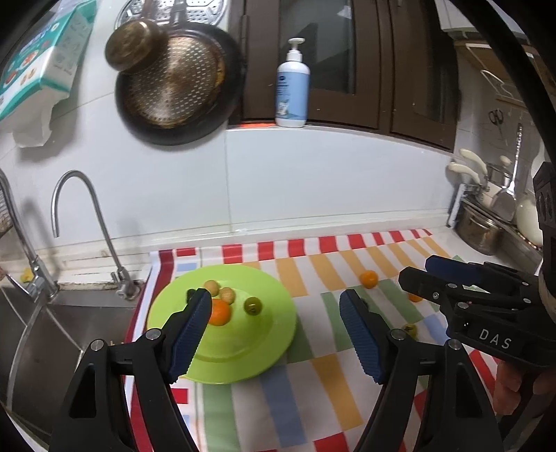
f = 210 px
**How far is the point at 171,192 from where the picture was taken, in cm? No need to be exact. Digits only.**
36

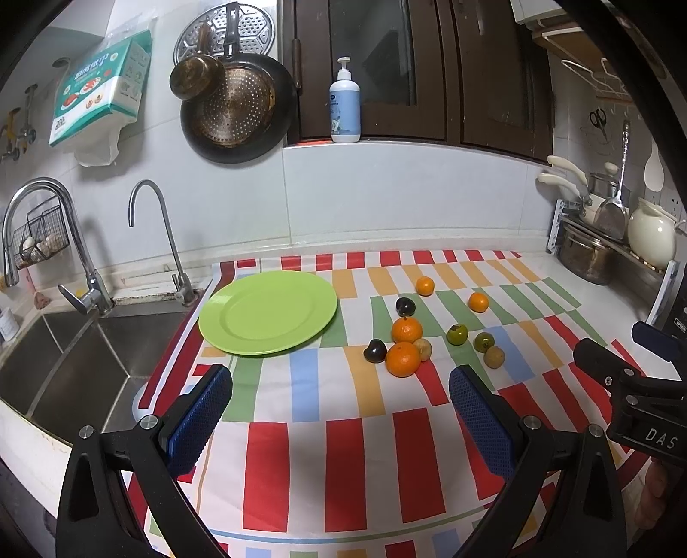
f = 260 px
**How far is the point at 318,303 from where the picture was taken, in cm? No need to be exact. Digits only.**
41

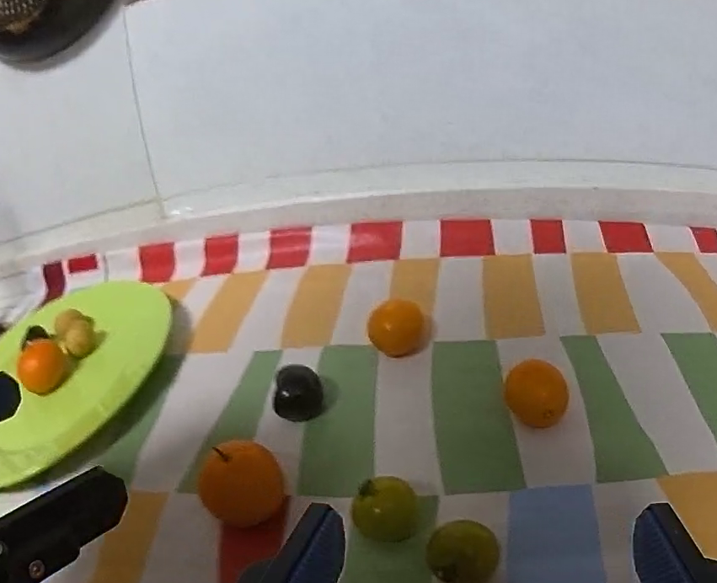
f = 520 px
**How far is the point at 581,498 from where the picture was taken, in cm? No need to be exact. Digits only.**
20

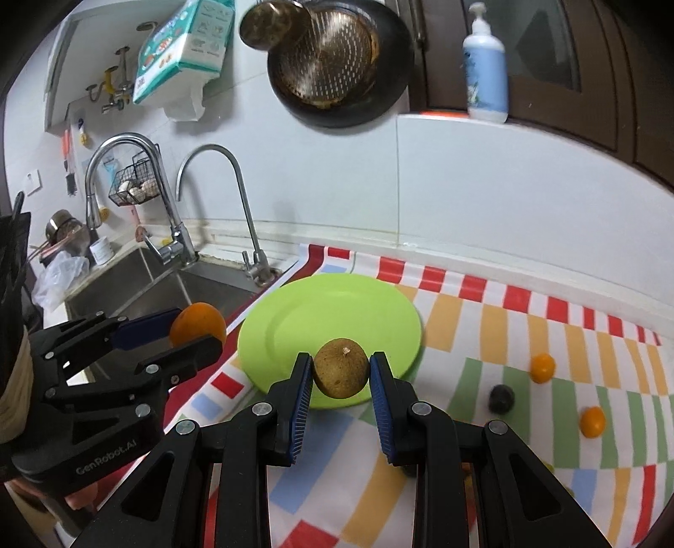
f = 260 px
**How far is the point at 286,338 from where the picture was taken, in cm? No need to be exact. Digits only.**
31

